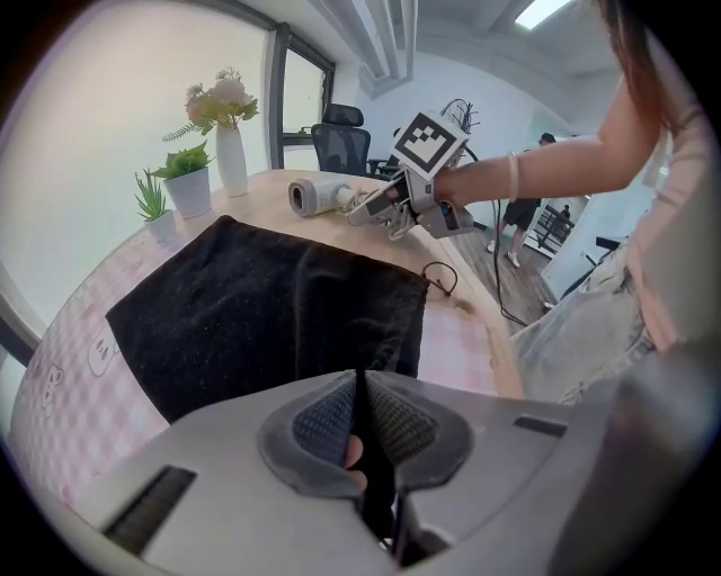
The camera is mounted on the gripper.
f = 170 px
Query: What depth would a depth sensor at the camera report for the bag at (270, 311)?
Result: Approx. 15.2cm.
Query: Tell me how far into the scene the spot at (433, 376) sits, measured from the camera.
Result: Approx. 13.2cm.
Query: What depth does the camera see the spot at (482, 248) at?
Result: Approx. 207.6cm.
Query: How much extra depth does the spot at (230, 263) have over the spot at (224, 365)?
Result: Approx. 7.4cm.
Query: how much farther is the spot at (269, 192) compared to the spot at (463, 147)
Result: Approx. 25.6cm.
Query: What's the camera's distance to the spot at (222, 384)?
Result: Approx. 9.9cm.
